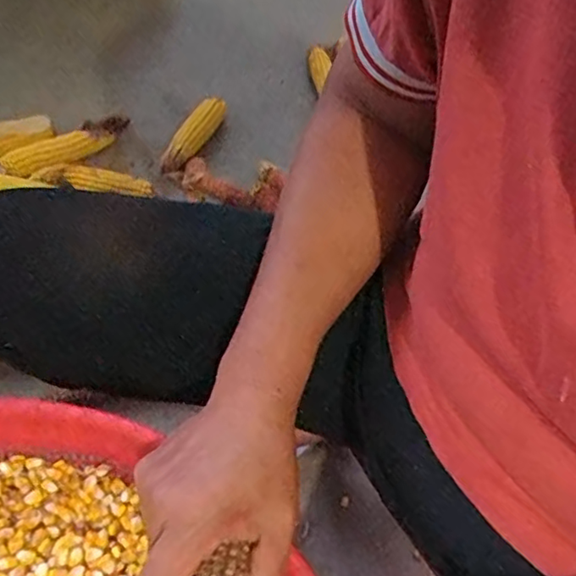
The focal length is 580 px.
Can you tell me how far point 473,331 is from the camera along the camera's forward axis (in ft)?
0.953

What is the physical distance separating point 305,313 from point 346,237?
55mm

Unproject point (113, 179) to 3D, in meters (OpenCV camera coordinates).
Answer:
(-0.283, -0.177, 0.951)

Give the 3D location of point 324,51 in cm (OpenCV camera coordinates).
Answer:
(6.9, -45.4, 111.9)

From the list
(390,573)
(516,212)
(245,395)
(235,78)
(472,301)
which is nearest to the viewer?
(516,212)

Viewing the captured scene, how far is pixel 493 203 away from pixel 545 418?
0.101 m

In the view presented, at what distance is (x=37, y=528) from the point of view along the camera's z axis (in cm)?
37.4

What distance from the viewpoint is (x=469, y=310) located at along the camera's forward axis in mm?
288

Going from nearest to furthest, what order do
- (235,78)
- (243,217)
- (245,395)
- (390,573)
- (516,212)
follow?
(516,212) < (245,395) < (390,573) < (243,217) < (235,78)

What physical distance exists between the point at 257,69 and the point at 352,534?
2.766 ft

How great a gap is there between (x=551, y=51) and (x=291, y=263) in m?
0.194

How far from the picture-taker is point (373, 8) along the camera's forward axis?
31.8 centimetres

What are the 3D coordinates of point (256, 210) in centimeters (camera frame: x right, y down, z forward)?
(-5.1, -12.4, 93.6)

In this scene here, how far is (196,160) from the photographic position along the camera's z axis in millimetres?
997

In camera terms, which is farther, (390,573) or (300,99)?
(300,99)

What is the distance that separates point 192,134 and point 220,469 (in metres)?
0.804

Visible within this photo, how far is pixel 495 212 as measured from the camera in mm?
249

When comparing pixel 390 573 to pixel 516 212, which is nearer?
pixel 516 212

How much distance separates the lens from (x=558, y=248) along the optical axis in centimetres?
22.0

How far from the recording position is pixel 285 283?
0.360m

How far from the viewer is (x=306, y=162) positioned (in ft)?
1.270

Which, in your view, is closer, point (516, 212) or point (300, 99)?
point (516, 212)

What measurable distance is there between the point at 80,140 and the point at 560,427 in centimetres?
89.5
